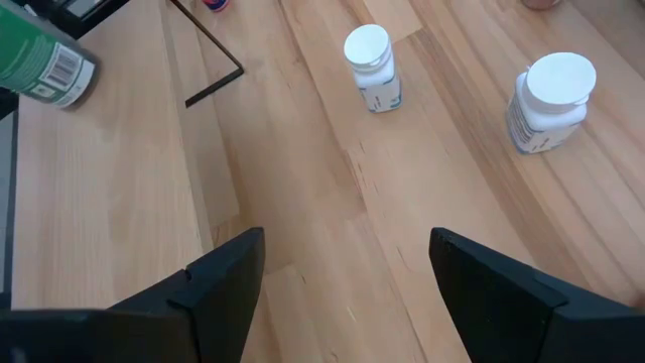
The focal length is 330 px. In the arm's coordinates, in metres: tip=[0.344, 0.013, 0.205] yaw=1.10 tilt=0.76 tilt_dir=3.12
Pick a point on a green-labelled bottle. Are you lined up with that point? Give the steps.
Green-labelled bottle: pixel (41, 61)
Where the gripper would land, going straight down: (422, 270)
Error right in the picture ≈ -0.262 m
Error up in the picture ≈ 0.160 m
Picture right, in the arm's axes = (cos(yaw), sin(yaw)) = (cos(1.10), sin(1.10)) = (0.454, 0.891)
Picture up, in the arm's axes = (-sin(yaw), cos(yaw)) = (-0.891, 0.454)
Move = error right · picture right + error up · picture up = -0.262 · (0.454, 0.891) + 0.160 · (-0.891, 0.454) = (-0.262, -0.161) m
Target = tip + move = (0.344, 0.013) + (-0.262, -0.161) = (0.082, -0.148) m
Length of the move = √((-0.262)² + (-0.161)²) = 0.308 m
Lined up (within 0.02 m)? 0.308 ≥ 0.02, so no
